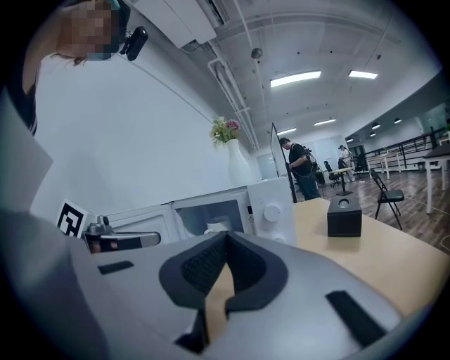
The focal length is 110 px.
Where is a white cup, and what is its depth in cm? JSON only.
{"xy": [219, 224], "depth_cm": 37.6}
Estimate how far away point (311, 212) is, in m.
0.589
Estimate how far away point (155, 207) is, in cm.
34.7
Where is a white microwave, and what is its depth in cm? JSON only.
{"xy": [260, 209], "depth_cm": 24.2}
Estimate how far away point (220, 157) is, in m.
1.772
